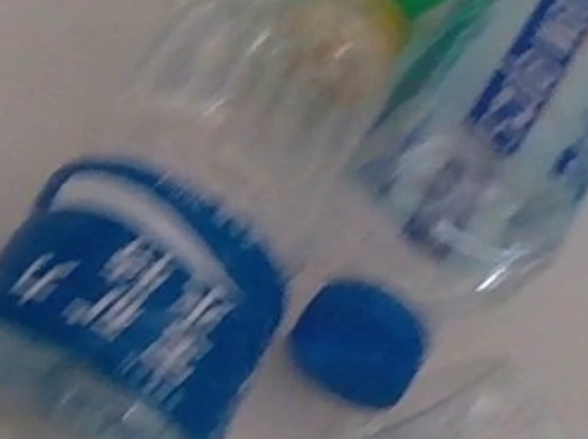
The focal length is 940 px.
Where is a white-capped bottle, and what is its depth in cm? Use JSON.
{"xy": [118, 325], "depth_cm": 18.0}
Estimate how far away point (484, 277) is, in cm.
23.4
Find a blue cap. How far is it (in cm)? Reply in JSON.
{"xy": [357, 337], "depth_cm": 22.4}
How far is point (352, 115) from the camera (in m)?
0.223
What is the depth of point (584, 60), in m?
0.250
